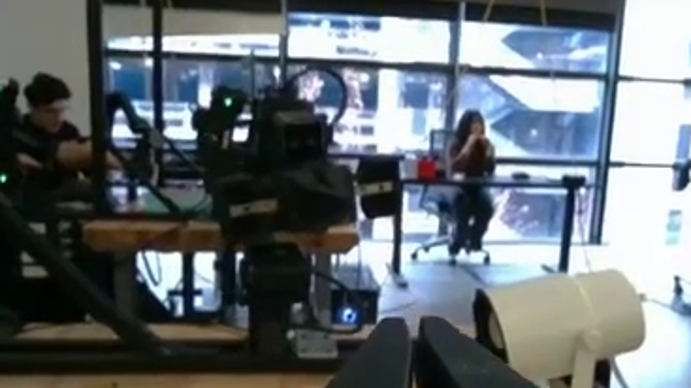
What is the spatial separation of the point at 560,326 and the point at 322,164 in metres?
0.280

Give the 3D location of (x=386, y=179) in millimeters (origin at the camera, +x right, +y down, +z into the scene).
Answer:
(42, -13, 625)

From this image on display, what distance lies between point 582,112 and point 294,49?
2189 mm

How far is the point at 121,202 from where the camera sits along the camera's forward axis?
203.0cm

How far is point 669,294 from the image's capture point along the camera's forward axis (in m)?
3.824

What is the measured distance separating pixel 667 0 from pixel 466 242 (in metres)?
2.294

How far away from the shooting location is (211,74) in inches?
170.81

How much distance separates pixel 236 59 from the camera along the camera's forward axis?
14.329 feet

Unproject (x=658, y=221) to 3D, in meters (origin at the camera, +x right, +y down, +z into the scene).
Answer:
(2.384, 0.208, 4.604)

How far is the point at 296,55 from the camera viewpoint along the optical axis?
4589 millimetres

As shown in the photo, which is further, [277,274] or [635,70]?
[635,70]

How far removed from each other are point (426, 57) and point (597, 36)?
1276 mm

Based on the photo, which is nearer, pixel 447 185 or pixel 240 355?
pixel 240 355

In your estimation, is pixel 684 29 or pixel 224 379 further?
pixel 684 29

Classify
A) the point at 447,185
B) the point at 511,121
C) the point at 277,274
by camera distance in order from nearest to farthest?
the point at 277,274 < the point at 447,185 < the point at 511,121

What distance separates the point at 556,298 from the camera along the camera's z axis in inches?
23.65

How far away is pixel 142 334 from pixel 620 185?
4513mm

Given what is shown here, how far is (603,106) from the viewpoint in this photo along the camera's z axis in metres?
4.595

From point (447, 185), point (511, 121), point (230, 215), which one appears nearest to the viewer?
point (230, 215)

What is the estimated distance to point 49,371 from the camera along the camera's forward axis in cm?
73.0

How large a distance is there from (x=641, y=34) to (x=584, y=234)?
4.985 feet

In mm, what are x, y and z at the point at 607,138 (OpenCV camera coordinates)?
(1961, -413, 4590)

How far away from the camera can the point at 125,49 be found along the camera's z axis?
389.1 cm
